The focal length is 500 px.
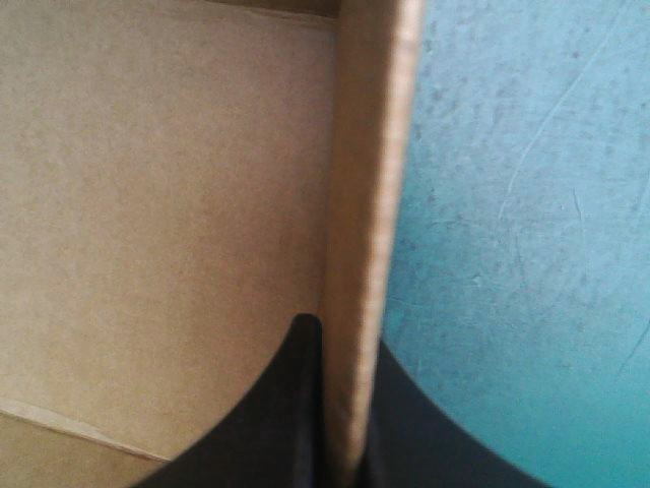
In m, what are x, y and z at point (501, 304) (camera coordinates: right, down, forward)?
(0.071, 0.033, 0.201)

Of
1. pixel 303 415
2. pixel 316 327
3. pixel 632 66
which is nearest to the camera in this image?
pixel 303 415

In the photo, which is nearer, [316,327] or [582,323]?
[316,327]

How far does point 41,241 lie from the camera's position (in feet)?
0.67

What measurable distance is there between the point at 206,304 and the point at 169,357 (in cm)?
2.8

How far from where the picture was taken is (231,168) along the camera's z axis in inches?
7.46

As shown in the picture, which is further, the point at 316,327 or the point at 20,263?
the point at 20,263

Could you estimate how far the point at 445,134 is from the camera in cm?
19.6

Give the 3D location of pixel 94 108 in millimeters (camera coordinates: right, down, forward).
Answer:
(-87, -42, 191)

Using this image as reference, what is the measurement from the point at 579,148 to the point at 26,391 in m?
0.25

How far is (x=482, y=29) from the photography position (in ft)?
0.63

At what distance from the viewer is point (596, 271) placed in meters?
0.20

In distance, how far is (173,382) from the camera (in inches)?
8.10

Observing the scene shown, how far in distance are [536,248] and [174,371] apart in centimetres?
15.3

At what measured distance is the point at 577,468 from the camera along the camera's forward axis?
207 mm

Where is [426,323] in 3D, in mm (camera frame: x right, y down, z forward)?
(42, 42, 204)

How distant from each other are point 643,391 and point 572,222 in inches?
2.91

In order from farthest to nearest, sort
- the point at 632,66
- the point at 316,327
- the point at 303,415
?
1. the point at 632,66
2. the point at 316,327
3. the point at 303,415

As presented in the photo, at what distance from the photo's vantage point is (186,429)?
0.21 meters

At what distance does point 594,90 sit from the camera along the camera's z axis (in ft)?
0.62

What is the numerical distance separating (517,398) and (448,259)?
0.208 ft

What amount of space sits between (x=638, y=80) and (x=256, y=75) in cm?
14.2

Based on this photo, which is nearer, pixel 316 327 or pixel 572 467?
pixel 316 327
